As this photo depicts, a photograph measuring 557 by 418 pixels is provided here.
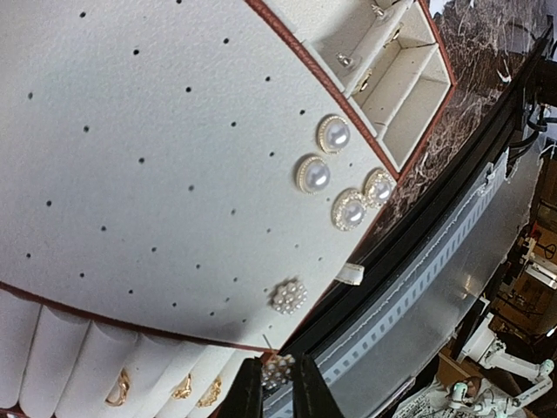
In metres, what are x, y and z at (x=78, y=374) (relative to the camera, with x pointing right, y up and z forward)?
(-0.060, -0.051, 0.070)

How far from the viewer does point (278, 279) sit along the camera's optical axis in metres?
0.100

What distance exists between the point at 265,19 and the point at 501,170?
347 mm

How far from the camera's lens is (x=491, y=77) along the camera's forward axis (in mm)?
188

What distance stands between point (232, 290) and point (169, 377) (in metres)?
0.045

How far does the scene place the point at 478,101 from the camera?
18.5 cm

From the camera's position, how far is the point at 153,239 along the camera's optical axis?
7.0 centimetres

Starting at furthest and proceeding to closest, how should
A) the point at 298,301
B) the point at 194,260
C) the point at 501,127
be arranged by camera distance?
the point at 501,127, the point at 298,301, the point at 194,260

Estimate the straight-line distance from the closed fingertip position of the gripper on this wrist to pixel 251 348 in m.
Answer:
0.020

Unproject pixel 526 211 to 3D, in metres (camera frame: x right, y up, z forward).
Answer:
(0.632, -0.003, 0.553)

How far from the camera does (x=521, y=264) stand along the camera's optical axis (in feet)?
9.042

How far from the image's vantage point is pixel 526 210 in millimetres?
562

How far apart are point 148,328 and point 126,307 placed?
0.038ft

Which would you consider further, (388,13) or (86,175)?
(388,13)

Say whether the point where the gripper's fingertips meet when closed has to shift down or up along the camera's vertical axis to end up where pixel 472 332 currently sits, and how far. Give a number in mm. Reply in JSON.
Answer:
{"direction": "down", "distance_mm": 283}

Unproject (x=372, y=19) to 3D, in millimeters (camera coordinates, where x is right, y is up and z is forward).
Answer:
(41, 78, 100)

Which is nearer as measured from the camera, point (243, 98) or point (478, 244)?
point (243, 98)

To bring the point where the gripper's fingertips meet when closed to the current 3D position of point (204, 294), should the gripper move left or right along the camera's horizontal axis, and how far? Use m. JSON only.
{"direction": "left", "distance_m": 0.023}

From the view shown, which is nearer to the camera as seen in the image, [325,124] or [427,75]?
[325,124]

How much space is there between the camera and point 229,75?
6.4 centimetres

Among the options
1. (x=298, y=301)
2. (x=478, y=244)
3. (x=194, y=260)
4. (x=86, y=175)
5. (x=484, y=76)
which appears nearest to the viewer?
(x=86, y=175)

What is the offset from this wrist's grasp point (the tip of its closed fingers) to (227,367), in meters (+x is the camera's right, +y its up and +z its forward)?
(-0.020, -0.011, 0.018)

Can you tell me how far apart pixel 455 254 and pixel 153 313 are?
304mm

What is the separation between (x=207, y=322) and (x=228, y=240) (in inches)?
1.20

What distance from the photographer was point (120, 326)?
0.245ft

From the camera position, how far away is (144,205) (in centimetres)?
6.6

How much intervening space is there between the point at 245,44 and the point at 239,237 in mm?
51
